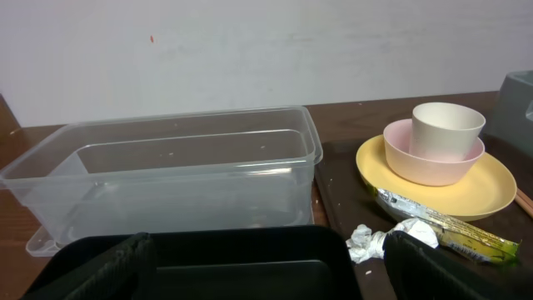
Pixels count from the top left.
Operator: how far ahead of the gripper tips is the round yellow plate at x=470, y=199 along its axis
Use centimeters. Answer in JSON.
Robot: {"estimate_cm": 19.2}
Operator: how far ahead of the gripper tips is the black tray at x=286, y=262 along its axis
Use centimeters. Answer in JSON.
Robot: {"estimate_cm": 12.1}
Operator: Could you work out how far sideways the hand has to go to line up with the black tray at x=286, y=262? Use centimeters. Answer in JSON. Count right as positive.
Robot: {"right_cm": 1.8}
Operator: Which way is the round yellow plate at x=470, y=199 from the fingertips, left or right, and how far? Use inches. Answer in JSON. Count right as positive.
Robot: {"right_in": 9.5}
